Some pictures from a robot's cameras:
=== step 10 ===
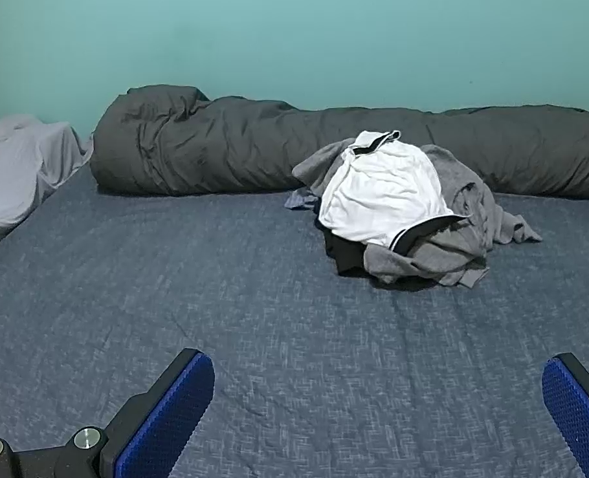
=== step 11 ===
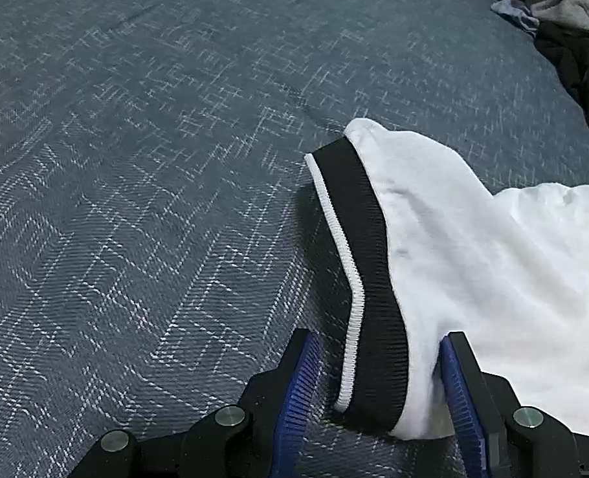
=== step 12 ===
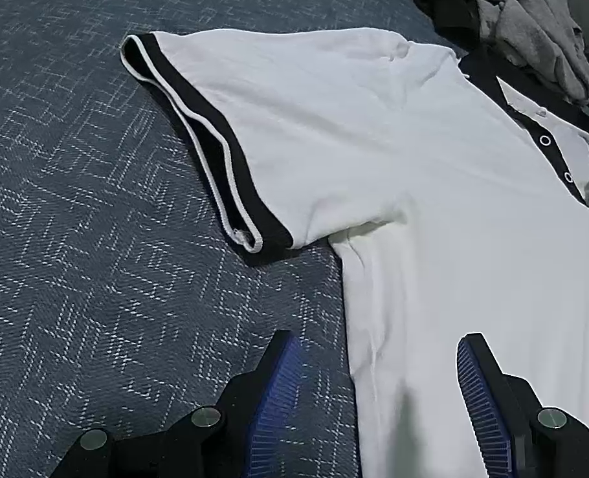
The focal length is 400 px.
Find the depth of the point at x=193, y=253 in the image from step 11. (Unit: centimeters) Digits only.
15.5
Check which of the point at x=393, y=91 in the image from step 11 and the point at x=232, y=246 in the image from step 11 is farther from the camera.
point at x=393, y=91 in the image from step 11
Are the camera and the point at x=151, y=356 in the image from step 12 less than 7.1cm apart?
No
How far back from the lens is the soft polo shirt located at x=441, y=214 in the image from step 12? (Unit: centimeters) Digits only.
20.9
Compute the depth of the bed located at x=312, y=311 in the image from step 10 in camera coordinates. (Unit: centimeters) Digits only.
65.1
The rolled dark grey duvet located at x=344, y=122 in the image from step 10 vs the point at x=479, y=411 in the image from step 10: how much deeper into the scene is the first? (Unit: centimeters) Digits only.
56.2
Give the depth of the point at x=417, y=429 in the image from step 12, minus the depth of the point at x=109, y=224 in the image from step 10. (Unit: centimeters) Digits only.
-77.6
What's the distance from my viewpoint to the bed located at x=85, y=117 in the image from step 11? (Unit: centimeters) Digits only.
18.3
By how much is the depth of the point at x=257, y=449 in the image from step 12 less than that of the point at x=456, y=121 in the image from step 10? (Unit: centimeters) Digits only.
92.2
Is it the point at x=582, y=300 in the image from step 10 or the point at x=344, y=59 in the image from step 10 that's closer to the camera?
point at x=582, y=300 in the image from step 10
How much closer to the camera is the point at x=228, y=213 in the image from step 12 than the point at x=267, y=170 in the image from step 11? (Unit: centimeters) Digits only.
3.3
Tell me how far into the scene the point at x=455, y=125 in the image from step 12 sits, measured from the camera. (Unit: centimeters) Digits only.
26.9
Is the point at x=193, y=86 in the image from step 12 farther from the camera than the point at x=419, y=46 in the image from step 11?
No
